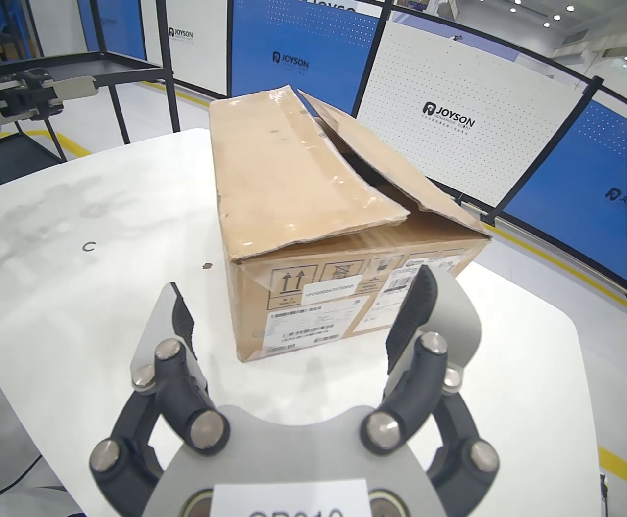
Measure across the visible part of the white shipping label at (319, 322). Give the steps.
True size ≈ 9.9 cm
Edges: (264, 334), (357, 314)
Size in pixels = √((357 - 264)² + (334 - 314)²) = 95 px
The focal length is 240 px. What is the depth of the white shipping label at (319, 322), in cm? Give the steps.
Depth = focal length · true size / size in pixels = 240 · 9.9 / 95 = 25.0 cm
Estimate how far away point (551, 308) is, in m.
0.420
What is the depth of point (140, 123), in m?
1.963
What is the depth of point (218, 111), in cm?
28.7
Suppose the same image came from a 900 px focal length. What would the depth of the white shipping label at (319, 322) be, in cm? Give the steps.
Depth = focal length · true size / size in pixels = 900 · 9.9 / 95 = 93.8 cm
